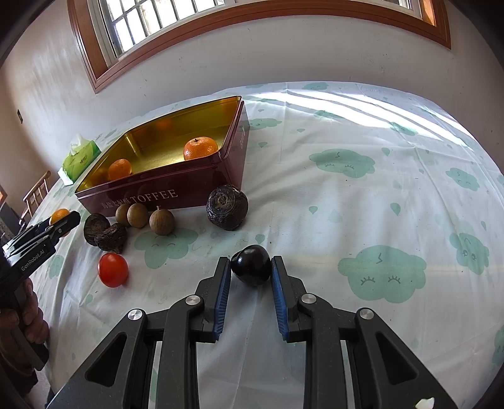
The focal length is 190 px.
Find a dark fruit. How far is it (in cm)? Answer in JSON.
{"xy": [251, 265], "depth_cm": 10.8}
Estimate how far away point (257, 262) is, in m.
0.109
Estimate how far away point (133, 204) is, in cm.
17.7
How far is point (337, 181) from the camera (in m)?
0.168
